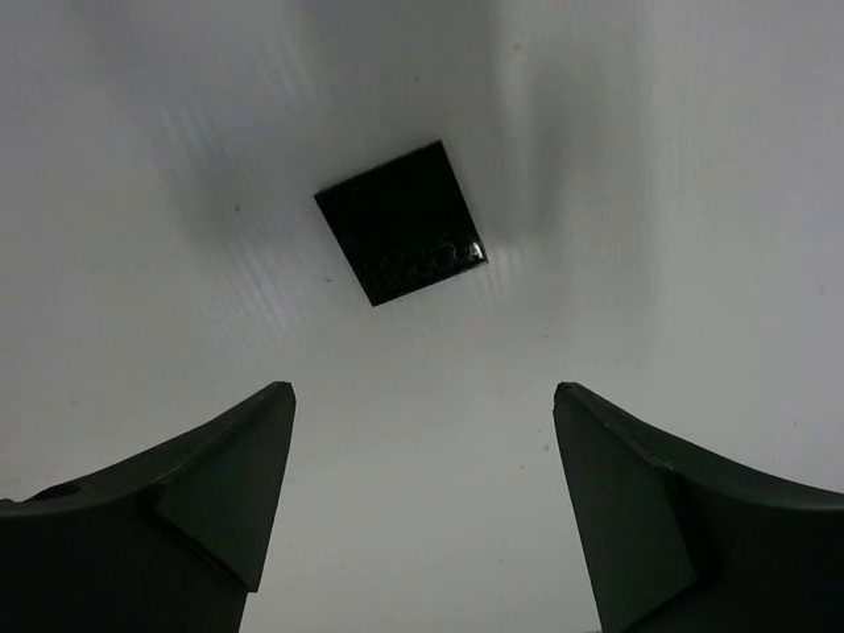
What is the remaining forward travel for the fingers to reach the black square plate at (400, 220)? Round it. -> roughly 7 cm
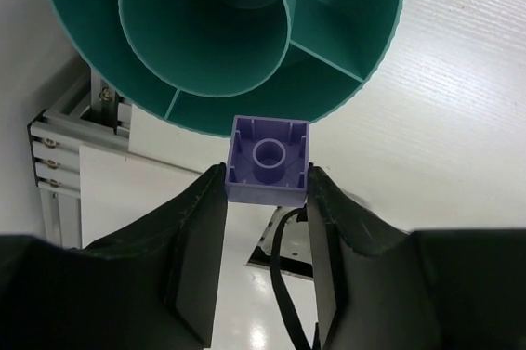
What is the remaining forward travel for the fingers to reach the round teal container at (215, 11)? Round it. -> roughly 10 cm
